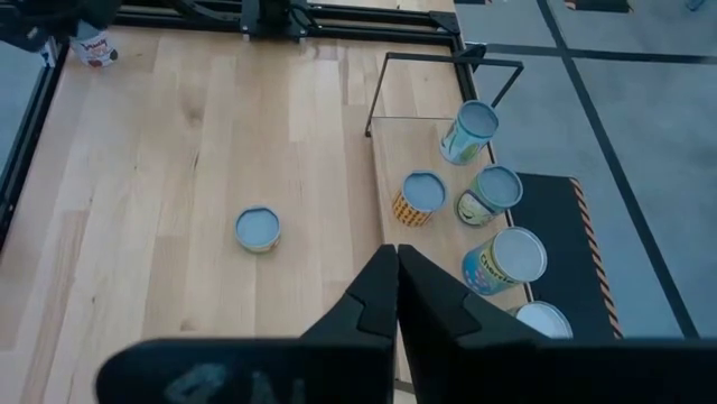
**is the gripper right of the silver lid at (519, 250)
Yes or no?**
no

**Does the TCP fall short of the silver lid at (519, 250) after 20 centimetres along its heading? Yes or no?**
yes

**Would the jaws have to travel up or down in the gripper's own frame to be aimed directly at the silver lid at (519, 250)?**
down

